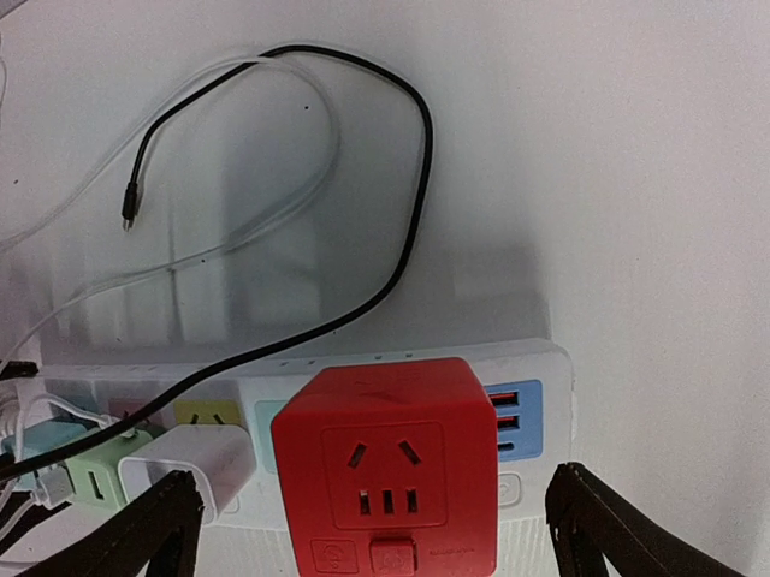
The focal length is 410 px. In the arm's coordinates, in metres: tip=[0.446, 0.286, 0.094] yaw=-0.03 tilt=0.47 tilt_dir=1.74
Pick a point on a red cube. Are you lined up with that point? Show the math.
Red cube: at (385, 463)
Going straight down, the gripper lands at: (376, 486)
Error right in the image ≈ 0.003 m
Error up in the image ≈ 0.007 m
Image right, in the arm's axes = (cos(yaw), sin(yaw)) = (cos(-0.03), sin(-0.03)) = (1.000, -0.030)
Image up, in the arm's axes = (-sin(yaw), cos(yaw)) = (0.030, 1.000)
Move = error right × image right + error up × image up = 0.003 × (1.000, -0.030) + 0.007 × (0.030, 1.000) = (0.003, 0.007) m
New position = tip + move = (0.446, 0.286) + (0.003, 0.007) = (0.449, 0.293) m
Length of the move = √(0.003² + 0.007²) = 0.008 m
Lined up (within 0.02 m)? 0.008 < 0.02, so yes
